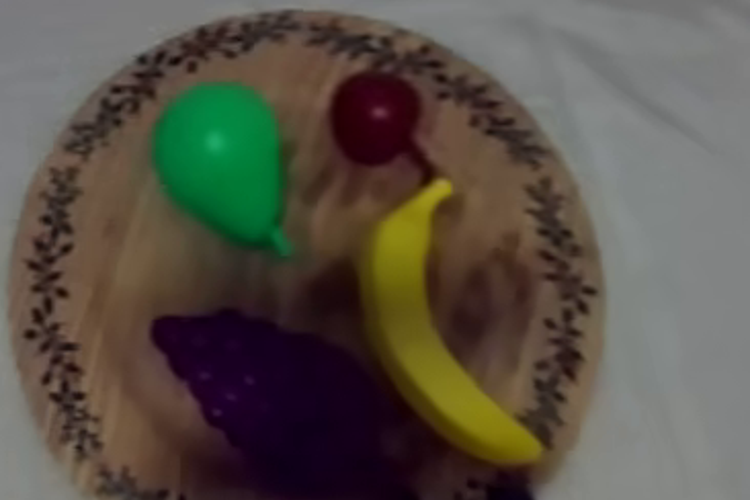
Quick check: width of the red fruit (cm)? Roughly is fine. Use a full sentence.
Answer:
The physical width of the red fruit comes out to 4 centimeters.
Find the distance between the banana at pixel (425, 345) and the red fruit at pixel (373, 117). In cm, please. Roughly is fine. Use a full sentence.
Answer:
The distance separating the banana and the red fruit is roughly 11 centimeters.
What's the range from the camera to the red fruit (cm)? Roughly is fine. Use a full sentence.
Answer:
The red fruit lies at roughly 37 centimeters from the camera.
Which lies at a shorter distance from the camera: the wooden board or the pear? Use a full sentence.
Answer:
Weighing the wooden board against the pear for camera distance, the nearer is the pear.
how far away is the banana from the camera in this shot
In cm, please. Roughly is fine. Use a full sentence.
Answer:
The range from the camera to the banana is 36 centimeters.
